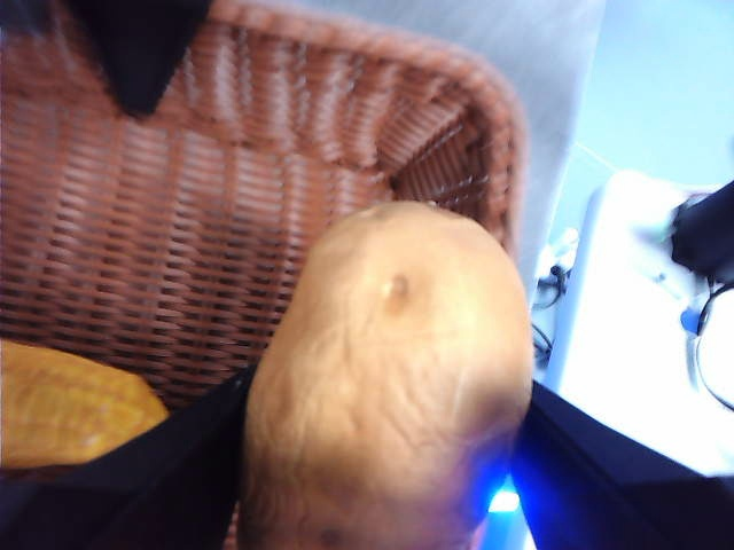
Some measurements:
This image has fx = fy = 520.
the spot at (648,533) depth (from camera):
8 cm
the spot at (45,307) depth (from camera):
23 cm
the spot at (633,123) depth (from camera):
145 cm
